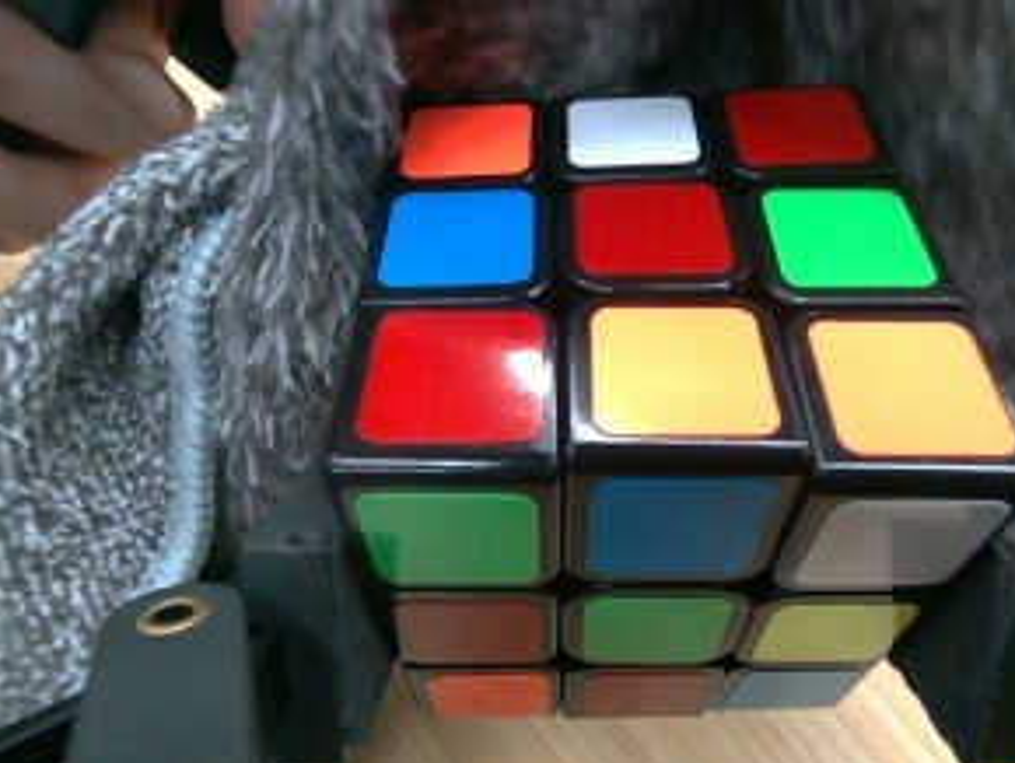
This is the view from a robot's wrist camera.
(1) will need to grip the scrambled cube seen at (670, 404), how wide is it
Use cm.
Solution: Around 6.1 centimetres, I'd say.
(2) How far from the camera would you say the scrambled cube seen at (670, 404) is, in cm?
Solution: It's roughly 6.8 centimetres from the lens.
